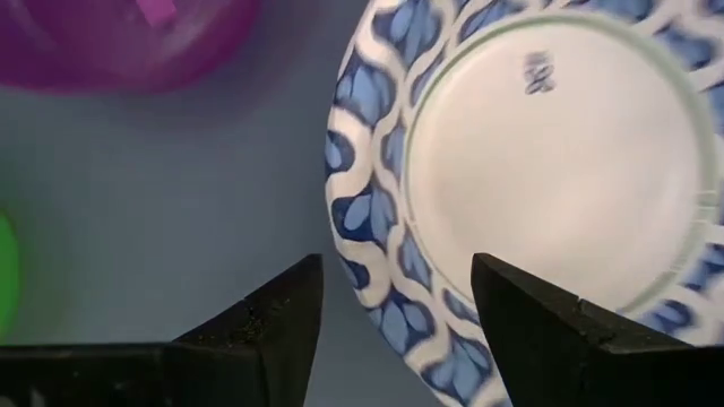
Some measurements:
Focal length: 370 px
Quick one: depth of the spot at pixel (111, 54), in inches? The spot at pixel (111, 54) has a depth from the camera of 5.9 inches.
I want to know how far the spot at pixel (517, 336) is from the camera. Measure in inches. Along the camera's viewing axis, the spot at pixel (517, 336) is 3.2 inches out.
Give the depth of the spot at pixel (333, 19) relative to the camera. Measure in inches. Measured from the camera, the spot at pixel (333, 19) is 6.3 inches away.
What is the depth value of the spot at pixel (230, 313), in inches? The spot at pixel (230, 313) appears at a camera distance of 2.7 inches.
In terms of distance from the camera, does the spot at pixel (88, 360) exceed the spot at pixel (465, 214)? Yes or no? No
